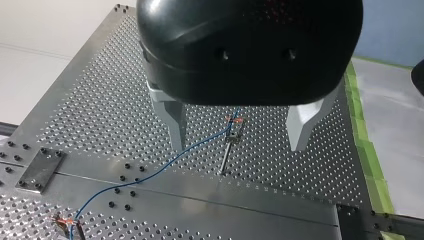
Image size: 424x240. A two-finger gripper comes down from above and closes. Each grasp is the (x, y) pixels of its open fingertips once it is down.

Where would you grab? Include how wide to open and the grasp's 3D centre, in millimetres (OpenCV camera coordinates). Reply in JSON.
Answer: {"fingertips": [[222, 121], [253, 136]], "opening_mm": 66, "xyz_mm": [42, -1, 580]}

